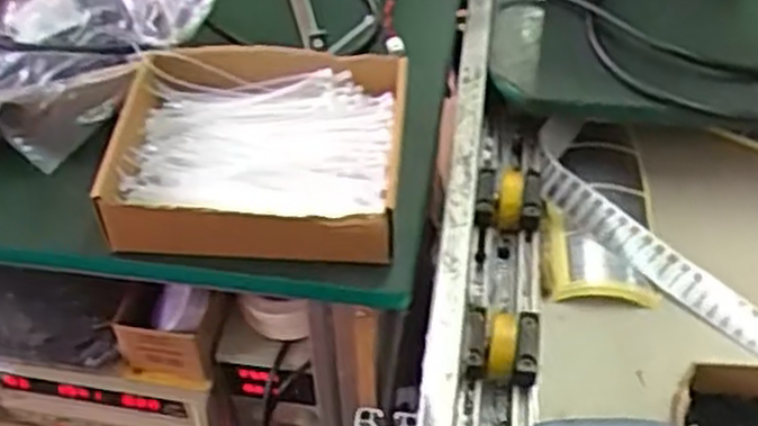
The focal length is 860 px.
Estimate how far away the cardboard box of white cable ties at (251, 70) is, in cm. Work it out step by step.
Edge pixels: (102, 156), (400, 154)
Physical size ≈ 22.4 cm
Size in the image = √((400 − 102)² + (156 − 154)²) = 298 px
Depth = focal length × physical size ÷ size in the image = 860 × 22.4 ÷ 298 = 64.6 cm
